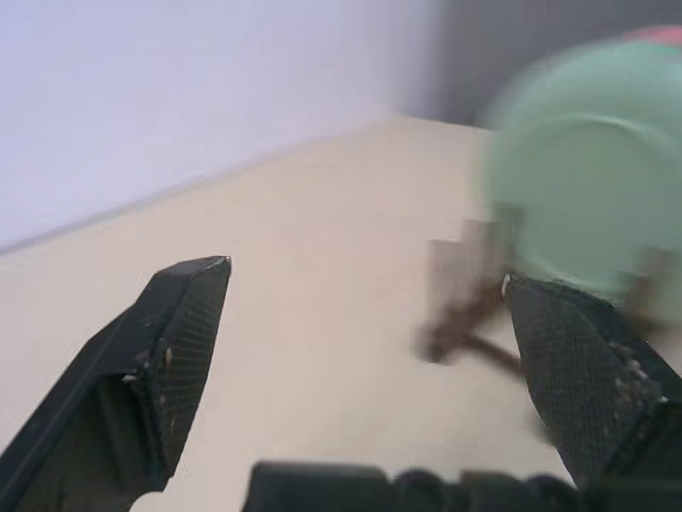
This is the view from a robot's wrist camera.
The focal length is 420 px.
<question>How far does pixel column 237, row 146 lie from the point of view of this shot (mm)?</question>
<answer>about 626 millimetres</answer>
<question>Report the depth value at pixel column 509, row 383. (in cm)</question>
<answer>about 27.8 centimetres</answer>
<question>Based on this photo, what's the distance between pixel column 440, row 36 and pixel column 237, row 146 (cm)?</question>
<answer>about 52.0 centimetres</answer>
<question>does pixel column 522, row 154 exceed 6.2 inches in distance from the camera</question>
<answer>yes</answer>
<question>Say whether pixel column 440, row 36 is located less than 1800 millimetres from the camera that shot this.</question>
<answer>yes</answer>
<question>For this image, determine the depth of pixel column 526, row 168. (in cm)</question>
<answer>about 24.9 centimetres</answer>
